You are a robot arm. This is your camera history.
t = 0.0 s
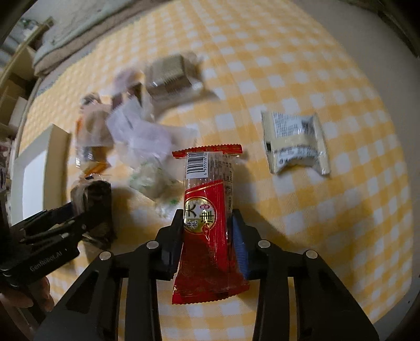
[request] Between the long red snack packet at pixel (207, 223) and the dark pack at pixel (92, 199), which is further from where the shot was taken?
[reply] The dark pack.
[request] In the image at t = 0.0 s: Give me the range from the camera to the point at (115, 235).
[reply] Around 17.2 centimeters.
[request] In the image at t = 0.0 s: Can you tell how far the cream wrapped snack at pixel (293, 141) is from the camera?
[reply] Around 13.0 centimeters.
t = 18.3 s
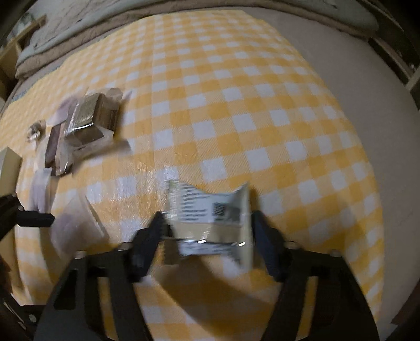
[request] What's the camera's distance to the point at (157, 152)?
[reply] Around 14.1 centimeters.
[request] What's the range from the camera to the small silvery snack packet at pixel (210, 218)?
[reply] Around 10.3 centimeters.
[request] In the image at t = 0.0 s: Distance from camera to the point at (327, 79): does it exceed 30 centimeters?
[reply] No.
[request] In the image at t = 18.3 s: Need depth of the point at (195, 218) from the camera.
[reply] Around 10.3 centimeters.
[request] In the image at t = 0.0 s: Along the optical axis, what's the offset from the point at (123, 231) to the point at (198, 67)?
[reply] Around 2.6 centimeters.
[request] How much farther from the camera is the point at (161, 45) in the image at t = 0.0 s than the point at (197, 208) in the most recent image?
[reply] 12.0 centimeters.
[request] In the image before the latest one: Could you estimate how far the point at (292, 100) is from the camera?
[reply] Around 16.2 centimeters.
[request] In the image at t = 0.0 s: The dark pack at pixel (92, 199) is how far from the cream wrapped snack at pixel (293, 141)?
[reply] Around 21.2 centimeters.
